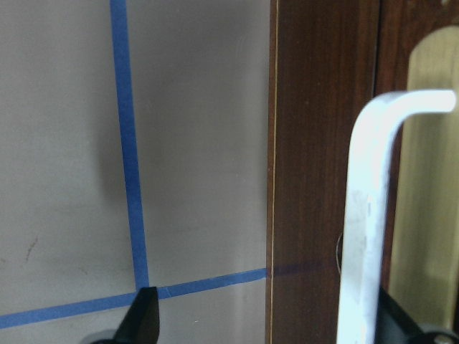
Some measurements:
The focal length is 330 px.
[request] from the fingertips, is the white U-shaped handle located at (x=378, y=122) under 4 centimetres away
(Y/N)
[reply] N
